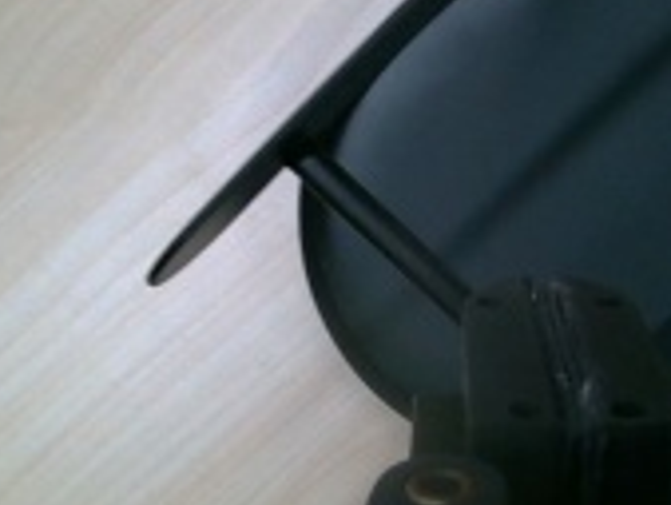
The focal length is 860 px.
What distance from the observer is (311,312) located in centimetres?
30.1

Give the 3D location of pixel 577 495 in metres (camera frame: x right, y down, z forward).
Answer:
(0.024, 0.024, 0.081)

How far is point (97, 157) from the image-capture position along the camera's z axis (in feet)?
1.007

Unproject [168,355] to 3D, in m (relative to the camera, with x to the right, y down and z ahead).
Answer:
(-0.056, 0.036, 0.310)

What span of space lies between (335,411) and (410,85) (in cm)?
11.4

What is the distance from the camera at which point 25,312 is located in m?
0.315

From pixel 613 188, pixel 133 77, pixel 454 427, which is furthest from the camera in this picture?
pixel 133 77

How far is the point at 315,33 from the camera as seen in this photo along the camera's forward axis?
29.4 cm

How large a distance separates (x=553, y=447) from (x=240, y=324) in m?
0.231

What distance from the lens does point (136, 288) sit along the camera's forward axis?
12.18 inches

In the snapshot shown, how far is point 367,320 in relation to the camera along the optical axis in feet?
0.980

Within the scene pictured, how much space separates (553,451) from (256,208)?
0.748 ft

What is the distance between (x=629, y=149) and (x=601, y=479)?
22.2cm

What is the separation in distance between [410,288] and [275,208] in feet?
0.174

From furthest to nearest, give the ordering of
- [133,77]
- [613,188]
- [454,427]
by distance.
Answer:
[133,77]
[613,188]
[454,427]

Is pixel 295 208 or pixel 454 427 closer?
pixel 454 427

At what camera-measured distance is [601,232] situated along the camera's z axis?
0.285 m

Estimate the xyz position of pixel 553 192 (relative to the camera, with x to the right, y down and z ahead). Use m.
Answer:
(0.074, -0.020, 0.285)

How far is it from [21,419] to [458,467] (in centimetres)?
27.5

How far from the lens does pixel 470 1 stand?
0.283m

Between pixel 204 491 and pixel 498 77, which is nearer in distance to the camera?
pixel 498 77

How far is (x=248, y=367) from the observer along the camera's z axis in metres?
0.306
